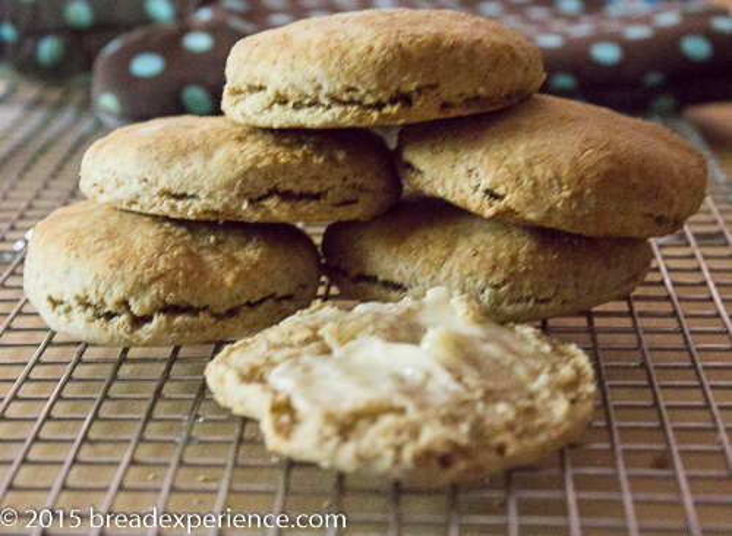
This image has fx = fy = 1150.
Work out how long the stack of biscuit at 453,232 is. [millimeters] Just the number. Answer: 146
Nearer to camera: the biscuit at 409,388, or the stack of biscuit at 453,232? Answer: biscuit
